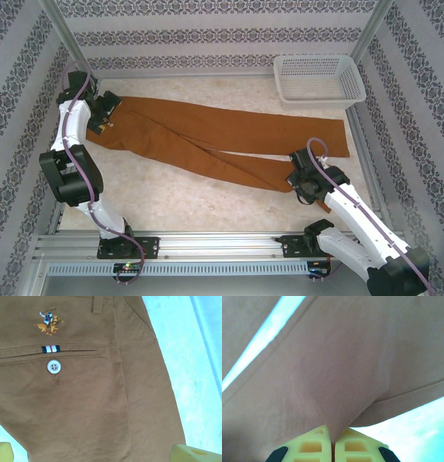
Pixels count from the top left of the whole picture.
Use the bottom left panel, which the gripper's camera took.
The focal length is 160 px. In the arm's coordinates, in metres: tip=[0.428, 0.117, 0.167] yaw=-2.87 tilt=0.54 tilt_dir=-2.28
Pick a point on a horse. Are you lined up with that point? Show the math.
Horse: at (49, 323)
Going straight down, the gripper lands at: (53, 411)
Gap right in the picture ≈ 0.003 m
Gap up in the picture ≈ 0.100 m
Picture right, in the arm's axes = (cos(yaw), sin(yaw)) = (cos(-2.87), sin(-2.87)) = (-0.963, -0.268)
Picture up, in the arm's axes = (-sin(yaw), cos(yaw)) = (0.268, -0.963)
Move = gap right × picture right + gap up × picture up = 0.003 × (-0.963, -0.268) + 0.100 × (0.268, -0.963) = (0.024, -0.097) m
Goal = tip + move = (0.428, 0.117) + (0.024, -0.097) = (0.452, 0.020) m
Distance to move = √(0.024² + (-0.097)²) = 0.100 m
Lined up (within 0.02 m)? 0.100 ≥ 0.02, so no
